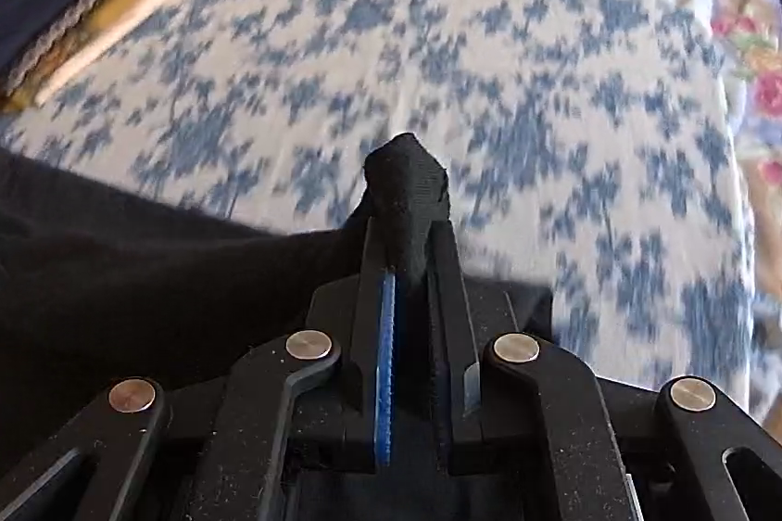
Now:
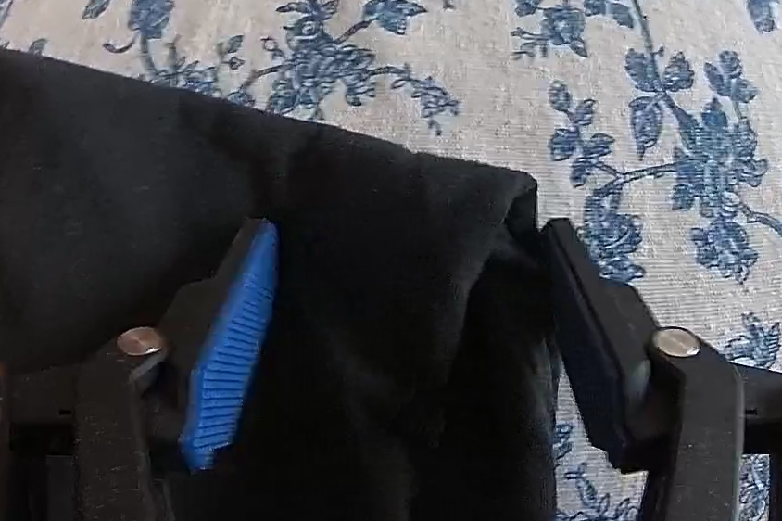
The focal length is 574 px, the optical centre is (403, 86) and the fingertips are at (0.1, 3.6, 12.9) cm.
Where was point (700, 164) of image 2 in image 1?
[630, 292]
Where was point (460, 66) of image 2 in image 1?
[511, 249]
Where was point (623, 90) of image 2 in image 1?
[593, 256]
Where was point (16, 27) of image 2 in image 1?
[245, 215]
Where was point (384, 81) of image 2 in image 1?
[474, 257]
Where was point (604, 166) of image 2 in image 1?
[579, 296]
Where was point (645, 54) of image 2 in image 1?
[606, 237]
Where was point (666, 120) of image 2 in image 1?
[615, 270]
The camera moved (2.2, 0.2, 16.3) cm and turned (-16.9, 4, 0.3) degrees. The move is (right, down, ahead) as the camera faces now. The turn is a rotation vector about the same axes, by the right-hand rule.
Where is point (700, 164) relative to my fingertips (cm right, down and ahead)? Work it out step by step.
Same point in image 1: (630, 292)
Lens distortion: too large to triangulate
Depth ~ 13.6 cm
Right of the camera ~ 7.8 cm
Down from the camera ~ 2.1 cm
Offset = (right, down, depth) - fingertips = (7.8, 2.1, 13.6) - (0.1, 3.6, 12.9) = (7.7, -1.5, 0.7) cm
Between the fingers? no
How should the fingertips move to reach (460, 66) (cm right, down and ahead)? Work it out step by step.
Same point in image 1: (511, 249)
Lens distortion: small
Without the rotation = (511, 249) rotated by (16.9, -4, -0.3) degrees = (467, 74)
Shift in y = 74 - 66 = 8 px, too small to triangulate
Depth ~ 15.7 cm
Right of the camera = (x - centre x) * depth / focal length = (460 - 403) * 15.7 / 574 = 1.6 cm
Down from the camera = (y - centre y) * depth / focal length = (66 - 86) * 15.7 / 574 = -0.5 cm
Offset = (right, down, depth) - fingertips = (1.6, -0.5, 15.7) - (0.1, 3.6, 12.9) = (1.5, -4.1, 2.8) cm
Between the fingers? no
